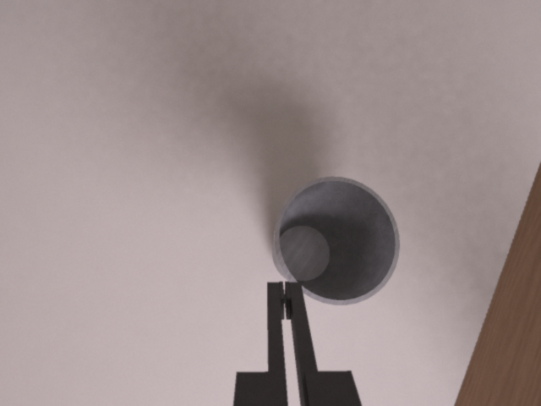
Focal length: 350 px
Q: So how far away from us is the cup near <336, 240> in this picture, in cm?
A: 31cm
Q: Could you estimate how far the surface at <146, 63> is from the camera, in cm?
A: 36cm
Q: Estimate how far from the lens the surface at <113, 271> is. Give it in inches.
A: 12in
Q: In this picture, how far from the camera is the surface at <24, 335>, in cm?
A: 29cm
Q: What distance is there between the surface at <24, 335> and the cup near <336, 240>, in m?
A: 0.27m
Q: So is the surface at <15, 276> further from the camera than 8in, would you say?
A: Yes
